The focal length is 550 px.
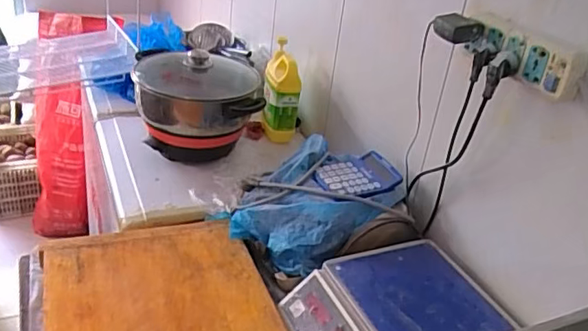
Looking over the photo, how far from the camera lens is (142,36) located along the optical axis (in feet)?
5.014

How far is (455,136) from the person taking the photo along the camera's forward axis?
92.1 centimetres

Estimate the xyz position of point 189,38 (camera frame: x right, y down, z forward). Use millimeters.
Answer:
(-337, -413, 1769)

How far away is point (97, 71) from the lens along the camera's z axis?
1.620m

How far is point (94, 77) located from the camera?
1.600 m

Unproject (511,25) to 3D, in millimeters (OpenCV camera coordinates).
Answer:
(325, -210, 817)

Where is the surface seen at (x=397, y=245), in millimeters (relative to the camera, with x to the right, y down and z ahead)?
(190, 147, 1003)

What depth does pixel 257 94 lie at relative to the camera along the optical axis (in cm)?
123.4

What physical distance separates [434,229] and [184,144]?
58.4 centimetres

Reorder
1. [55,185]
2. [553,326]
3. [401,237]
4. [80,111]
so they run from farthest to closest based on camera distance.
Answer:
[55,185] → [80,111] → [401,237] → [553,326]

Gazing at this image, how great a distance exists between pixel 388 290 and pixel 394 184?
0.803ft

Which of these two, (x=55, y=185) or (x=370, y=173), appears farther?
(x=55, y=185)

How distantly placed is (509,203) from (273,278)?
16.97 inches

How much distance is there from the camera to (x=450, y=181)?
0.975 meters

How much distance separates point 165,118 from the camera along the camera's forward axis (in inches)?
48.27

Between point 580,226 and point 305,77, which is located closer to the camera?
point 580,226

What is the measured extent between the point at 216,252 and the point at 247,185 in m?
0.170

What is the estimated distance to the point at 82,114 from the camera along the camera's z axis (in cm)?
199.9

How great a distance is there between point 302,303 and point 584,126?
0.501m

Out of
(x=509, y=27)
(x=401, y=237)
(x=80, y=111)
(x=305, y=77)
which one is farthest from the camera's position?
(x=80, y=111)

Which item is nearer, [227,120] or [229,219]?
[229,219]

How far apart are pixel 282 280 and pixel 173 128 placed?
455 millimetres

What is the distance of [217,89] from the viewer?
1.321 m
